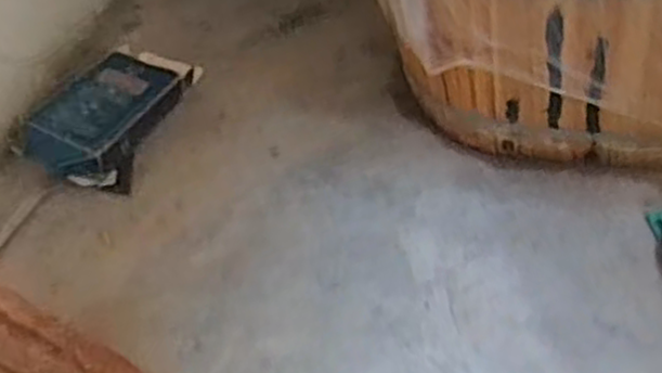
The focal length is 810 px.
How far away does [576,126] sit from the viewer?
4.348 feet

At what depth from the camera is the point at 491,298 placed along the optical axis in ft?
4.118

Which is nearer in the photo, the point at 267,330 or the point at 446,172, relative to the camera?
the point at 267,330

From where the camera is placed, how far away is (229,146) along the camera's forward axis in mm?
1635

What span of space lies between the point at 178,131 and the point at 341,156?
36.5cm

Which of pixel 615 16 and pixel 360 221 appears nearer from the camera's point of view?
pixel 615 16

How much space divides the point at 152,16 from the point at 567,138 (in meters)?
1.075

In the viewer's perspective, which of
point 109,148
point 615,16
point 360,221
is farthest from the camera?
point 109,148

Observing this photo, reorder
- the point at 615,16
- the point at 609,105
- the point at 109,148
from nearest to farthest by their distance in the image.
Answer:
the point at 615,16 < the point at 609,105 < the point at 109,148

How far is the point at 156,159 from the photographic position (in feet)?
5.394

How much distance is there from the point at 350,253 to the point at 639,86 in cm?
54.9

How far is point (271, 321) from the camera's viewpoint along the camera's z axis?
4.351 feet

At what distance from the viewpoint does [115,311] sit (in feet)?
4.610

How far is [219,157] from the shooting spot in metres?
1.612

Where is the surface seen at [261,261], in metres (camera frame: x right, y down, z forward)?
(-0.104, 0.119, 1.402)

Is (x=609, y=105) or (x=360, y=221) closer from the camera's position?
(x=609, y=105)

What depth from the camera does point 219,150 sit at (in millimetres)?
1630

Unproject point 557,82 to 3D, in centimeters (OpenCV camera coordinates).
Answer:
(36.7, -16.7, 126.6)

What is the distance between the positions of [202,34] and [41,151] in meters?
0.519

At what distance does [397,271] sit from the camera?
132.3 centimetres

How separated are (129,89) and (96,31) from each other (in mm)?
338

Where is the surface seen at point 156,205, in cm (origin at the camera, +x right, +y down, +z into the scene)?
(-29.7, 2.7, 155.3)

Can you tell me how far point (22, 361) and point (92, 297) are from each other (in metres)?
0.966
